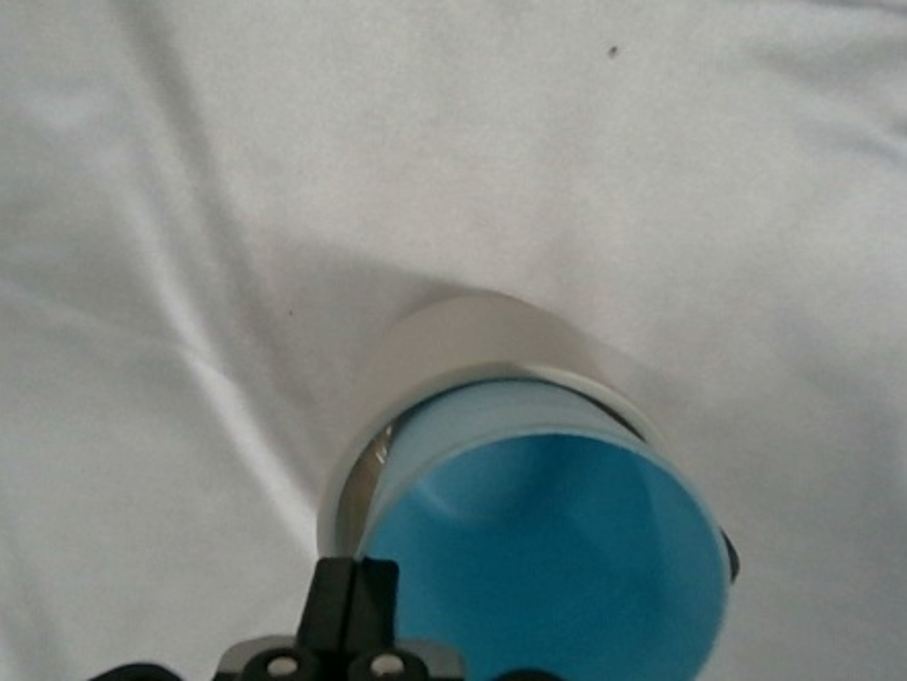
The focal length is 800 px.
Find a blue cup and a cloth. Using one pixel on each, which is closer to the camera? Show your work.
Blue cup: at (552, 546), depth ~ 22.6 cm
Cloth: at (126, 118), depth ~ 25.0 cm
Compare the depths: 22.6 < 25.0
Closer: blue cup
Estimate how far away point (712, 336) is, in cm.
27.0
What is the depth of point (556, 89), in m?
0.25
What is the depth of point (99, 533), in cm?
29.8
